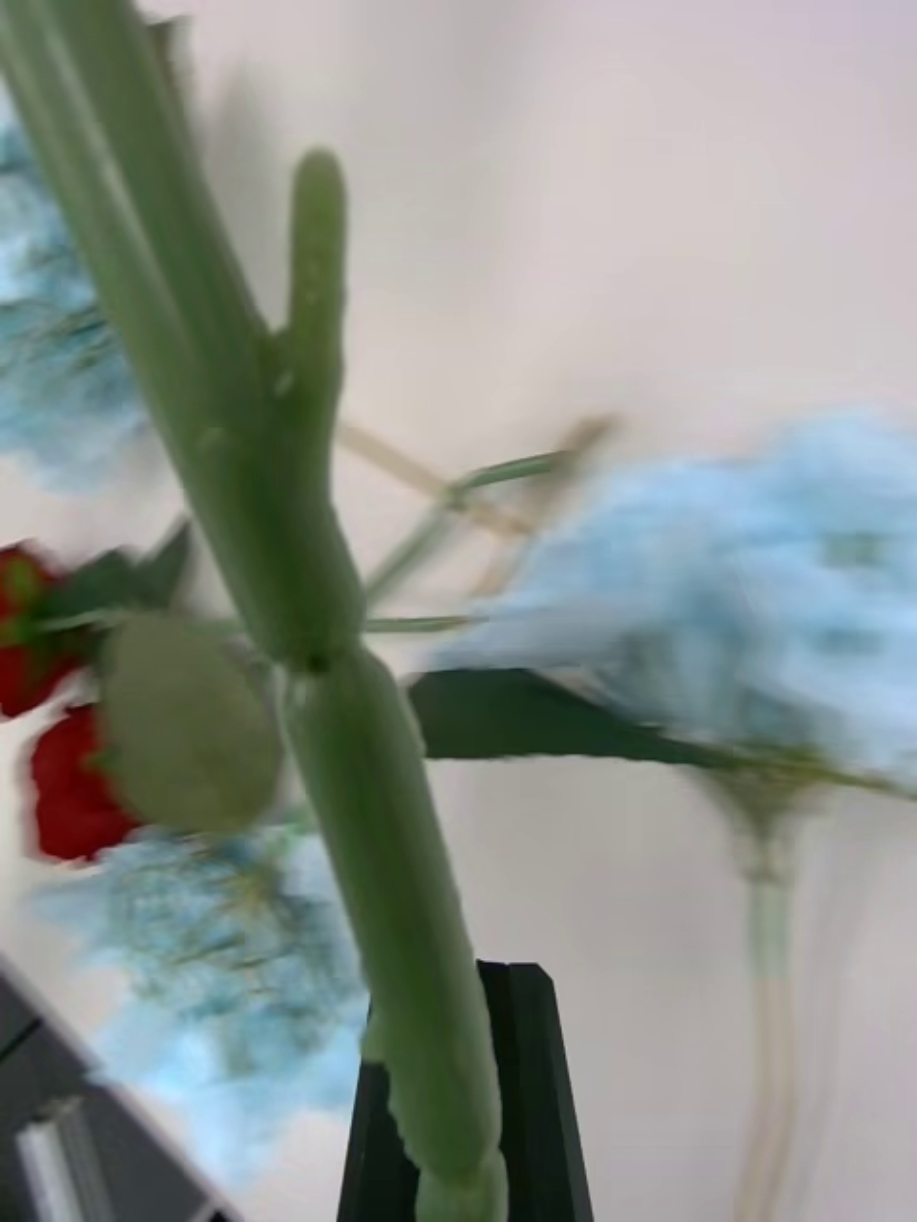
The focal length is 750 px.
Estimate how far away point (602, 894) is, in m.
0.26
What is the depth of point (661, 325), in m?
0.23
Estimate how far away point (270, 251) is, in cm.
31.4
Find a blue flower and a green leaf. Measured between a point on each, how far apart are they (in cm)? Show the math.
Blue flower: pixel (67, 405), depth ~ 31.5 cm
Green leaf: pixel (182, 732), depth ~ 33.5 cm
Gap across the image ~ 14.7 cm
Depth gap = 33.5 - 31.5 = 2.0 cm
Distance = sqrt(gap across the image**2 + depth gap**2) = sqrt(14.7**2 + 2.0**2) = 14.8 cm
